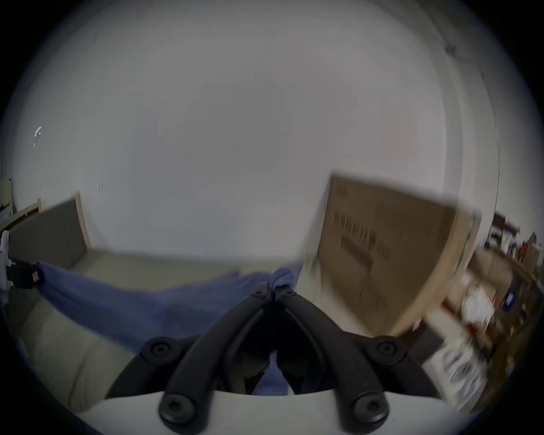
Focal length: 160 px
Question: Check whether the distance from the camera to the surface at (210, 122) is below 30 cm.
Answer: No

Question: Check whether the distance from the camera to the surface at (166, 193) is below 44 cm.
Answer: No

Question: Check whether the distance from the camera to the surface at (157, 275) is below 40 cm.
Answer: No

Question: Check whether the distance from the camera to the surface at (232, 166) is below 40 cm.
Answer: No

